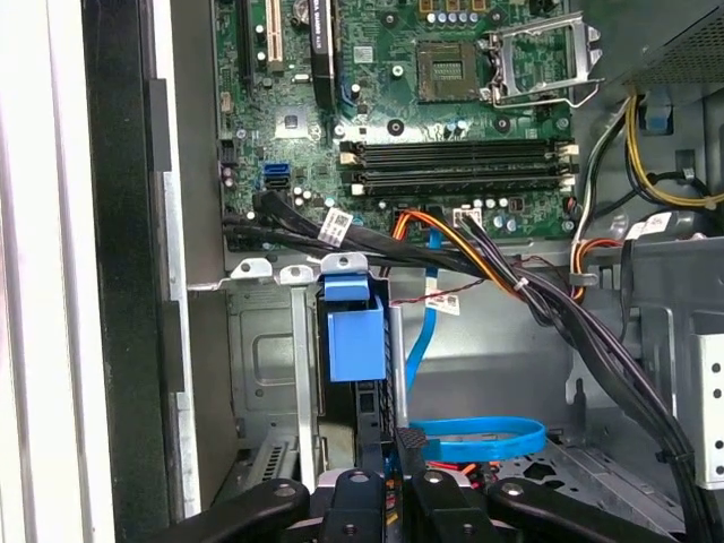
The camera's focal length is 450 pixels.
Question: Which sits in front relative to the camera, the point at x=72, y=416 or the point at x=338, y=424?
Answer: point at x=338, y=424

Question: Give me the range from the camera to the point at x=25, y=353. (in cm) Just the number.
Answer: 31.5

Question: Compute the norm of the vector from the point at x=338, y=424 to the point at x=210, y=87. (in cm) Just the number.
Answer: 23.1

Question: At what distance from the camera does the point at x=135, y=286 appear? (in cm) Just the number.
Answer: 14.7

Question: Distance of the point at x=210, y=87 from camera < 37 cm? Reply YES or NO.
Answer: YES.

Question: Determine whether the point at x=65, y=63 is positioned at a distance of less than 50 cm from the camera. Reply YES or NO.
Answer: YES.

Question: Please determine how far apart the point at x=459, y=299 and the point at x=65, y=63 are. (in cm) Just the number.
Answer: 32.8

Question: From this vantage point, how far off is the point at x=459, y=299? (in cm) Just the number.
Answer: 33.0

